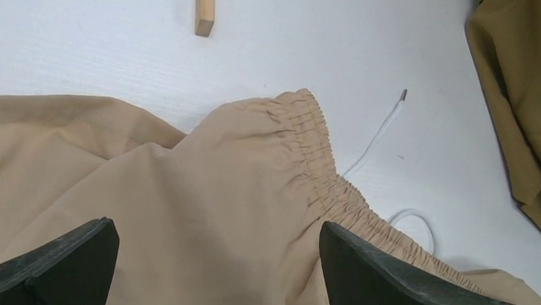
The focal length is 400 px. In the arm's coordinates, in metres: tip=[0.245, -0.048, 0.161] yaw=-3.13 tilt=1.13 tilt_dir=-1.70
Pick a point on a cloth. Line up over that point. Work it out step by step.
Cloth: at (537, 26)
Where the gripper would land: (175, 246)
Error right in the image ≈ 0.349 m
Error up in the image ≈ 0.223 m
Image right, in the arm's axes = (cos(yaw), sin(yaw)) = (cos(-3.13), sin(-3.13)) = (-1.000, -0.012)
Image up, in the arm's axes = (-sin(yaw), cos(yaw)) = (0.012, -1.000)
Move = error right × image right + error up × image up = 0.349 × (-1.000, -0.012) + 0.223 × (0.012, -1.000) = (-0.346, -0.227) m
Goal = tip + move = (0.245, -0.048) + (-0.346, -0.227) = (-0.101, -0.275) m
Length of the move = √((-0.346)² + (-0.227)²) = 0.414 m
Lined up to begin with (within 0.02 m)? 0.414 ≥ 0.02, so no
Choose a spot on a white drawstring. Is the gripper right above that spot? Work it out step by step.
White drawstring: at (409, 211)
Where the gripper would land: (175, 246)
Error right in the image ≈ 0.229 m
Error up in the image ≈ 0.042 m
Image right, in the arm's axes = (cos(yaw), sin(yaw)) = (cos(-3.13), sin(-3.13)) = (-1.000, -0.012)
Image up, in the arm's axes = (-sin(yaw), cos(yaw)) = (0.012, -1.000)
Move = error right × image right + error up × image up = 0.229 × (-1.000, -0.012) + 0.042 × (0.012, -1.000) = (-0.228, -0.045) m
Goal = tip + move = (0.245, -0.048) + (-0.228, -0.045) = (0.017, -0.093) m
Length of the move = √((-0.228)² + (-0.045)²) = 0.232 m
Lined up (within 0.02 m)? 0.232 ≥ 0.02, so no
